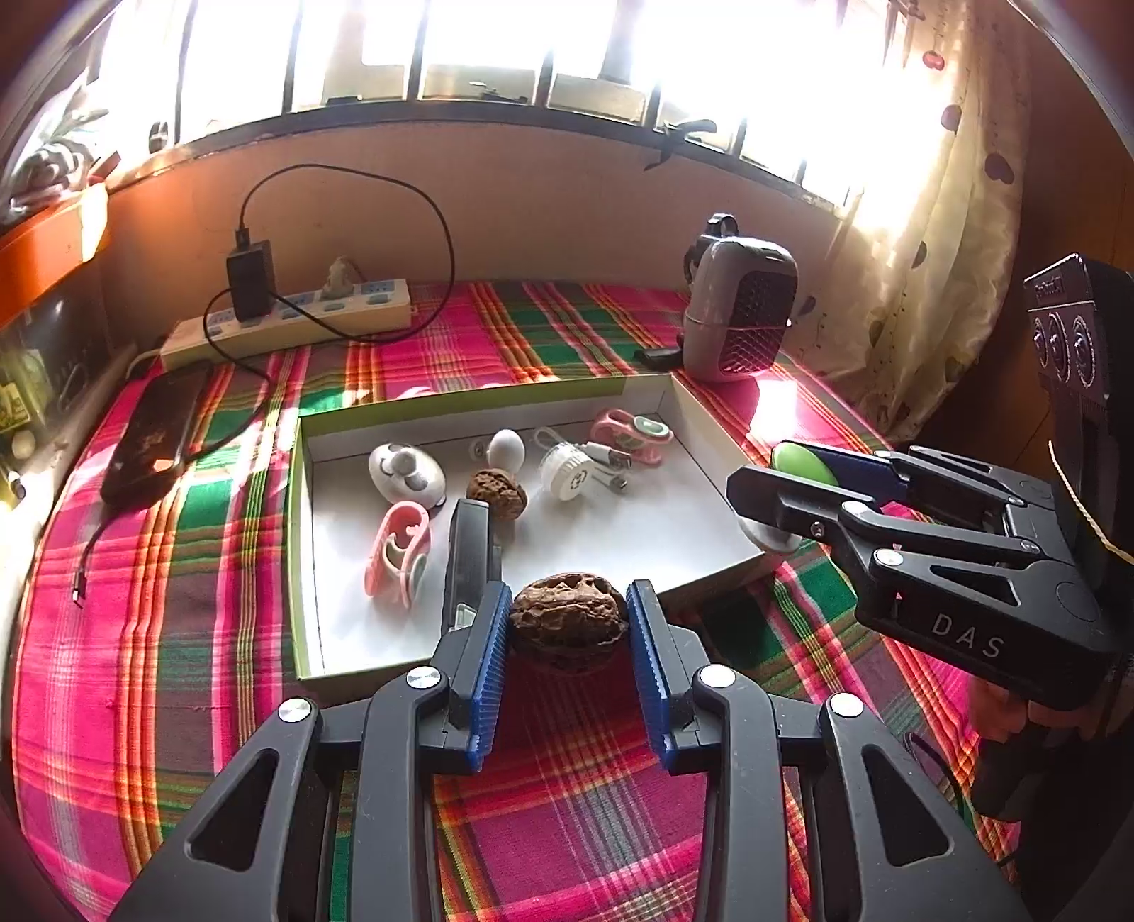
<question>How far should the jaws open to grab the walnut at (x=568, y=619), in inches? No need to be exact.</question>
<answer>~1 in</answer>
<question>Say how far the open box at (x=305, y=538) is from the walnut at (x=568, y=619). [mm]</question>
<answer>~144 mm</answer>
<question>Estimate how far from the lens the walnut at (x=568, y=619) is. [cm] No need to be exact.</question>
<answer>~10 cm</answer>
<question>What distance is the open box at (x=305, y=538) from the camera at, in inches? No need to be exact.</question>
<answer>~7 in</answer>
